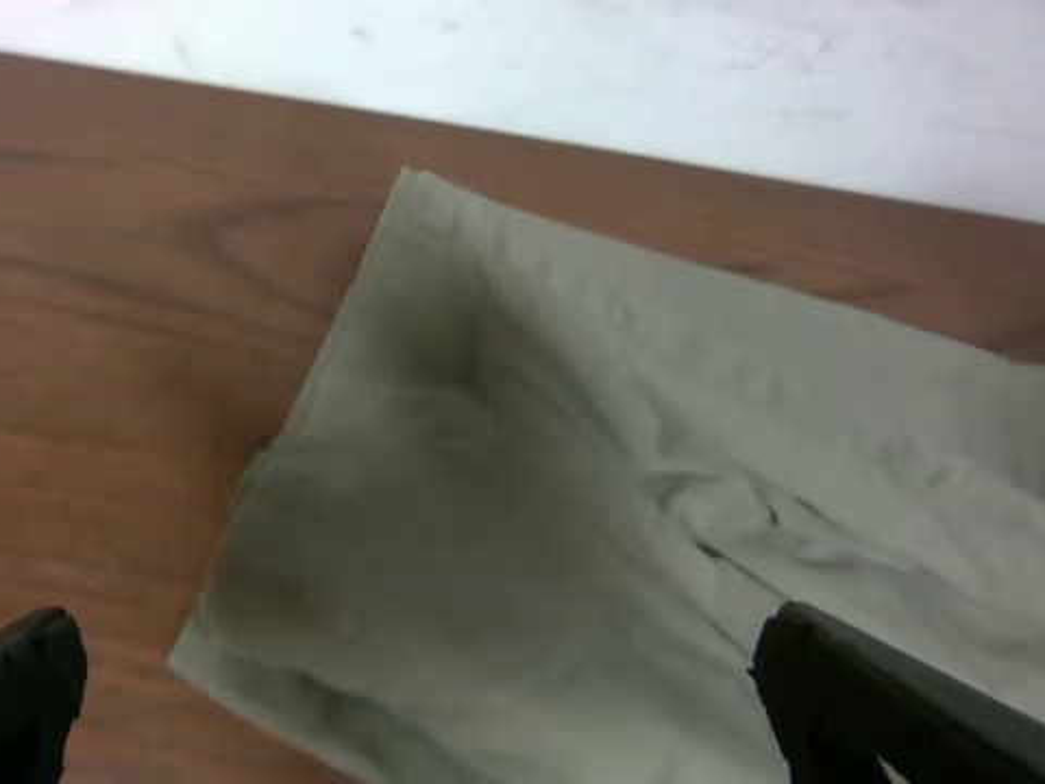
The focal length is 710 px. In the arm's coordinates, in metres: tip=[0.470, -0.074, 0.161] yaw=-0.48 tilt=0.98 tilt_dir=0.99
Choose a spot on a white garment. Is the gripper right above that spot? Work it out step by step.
White garment: pixel (615, 447)
Where the gripper would land: (340, 733)
Offset right in the image: about 0.111 m
Offset up in the image: about 0.114 m
Image right, in the arm's axes = (cos(yaw), sin(yaw)) = (cos(-0.48), sin(-0.48)) = (0.887, -0.462)
Image up, in the arm's axes = (-sin(yaw), cos(yaw)) = (0.462, 0.887)
Move = offset right * image right + offset up * image up = 0.111 * (0.887, -0.462) + 0.114 * (0.462, 0.887) = (0.151, 0.050) m
Goal = tip + move = (0.470, -0.074) + (0.151, 0.050) = (0.621, -0.024) m
Length of the move = sqrt(0.151^2 + 0.050^2) = 0.159 m
Lined up (within 0.02 m)? 0.159 >= 0.02, so no
